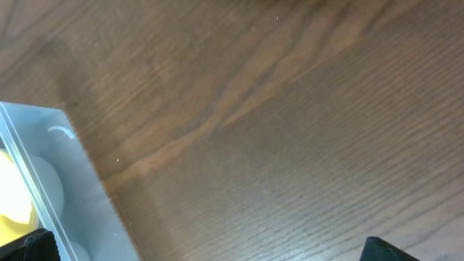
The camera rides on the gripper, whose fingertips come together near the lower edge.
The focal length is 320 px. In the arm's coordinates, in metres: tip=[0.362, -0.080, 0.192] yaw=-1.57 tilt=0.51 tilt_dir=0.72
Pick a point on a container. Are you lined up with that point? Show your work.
Container: at (42, 130)
Where the gripper would land: (283, 171)
Offset right in the picture ≈ -0.261 m
Offset up in the picture ≈ 0.035 m
Picture right, in the arm's axes = (cos(yaw), sin(yaw)) = (cos(-1.57), sin(-1.57)) = (0.001, -1.000)
Picture up, in the arm's axes = (-sin(yaw), cos(yaw)) = (1.000, 0.001)
Move = offset right × picture right + offset up × picture up = -0.261 × (0.001, -1.000) + 0.035 × (1.000, 0.001) = (0.035, 0.261) m
New position = tip + move = (0.362, -0.080) + (0.035, 0.261) = (0.397, 0.181) m
Distance to move = √(0.035² + 0.261²) = 0.263 m
Lined up (within 0.02 m)? 0.263 ≥ 0.02, so no
